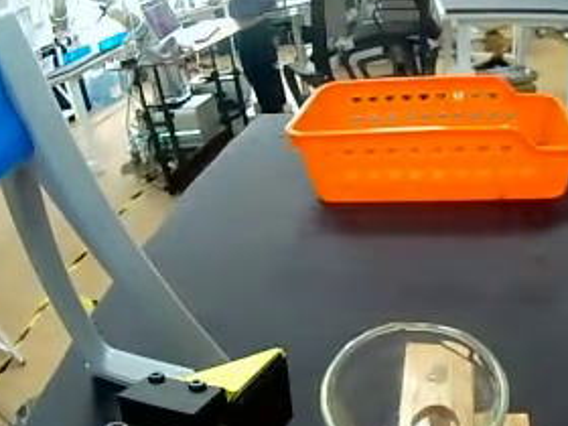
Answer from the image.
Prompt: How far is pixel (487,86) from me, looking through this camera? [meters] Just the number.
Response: 0.454

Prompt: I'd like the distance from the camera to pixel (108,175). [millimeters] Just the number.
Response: 2807

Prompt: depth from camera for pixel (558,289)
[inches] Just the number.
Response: 11.2

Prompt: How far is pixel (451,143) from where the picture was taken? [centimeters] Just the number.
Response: 36.0

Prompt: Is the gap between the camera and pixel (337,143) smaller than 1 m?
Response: yep

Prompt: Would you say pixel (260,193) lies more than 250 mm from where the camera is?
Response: yep

